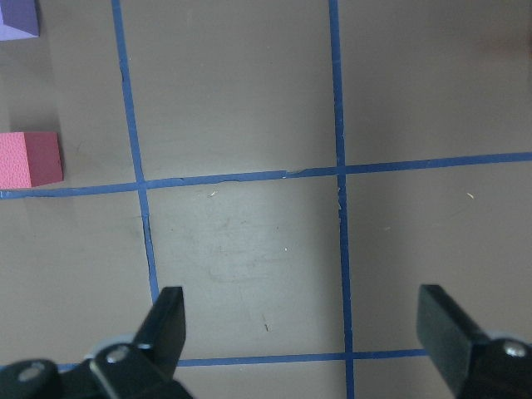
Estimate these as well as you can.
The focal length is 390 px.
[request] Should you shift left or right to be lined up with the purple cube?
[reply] left
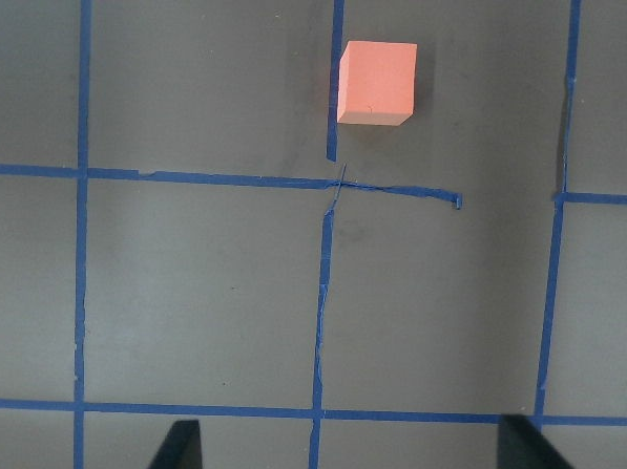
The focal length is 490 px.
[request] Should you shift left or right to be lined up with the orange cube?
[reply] right
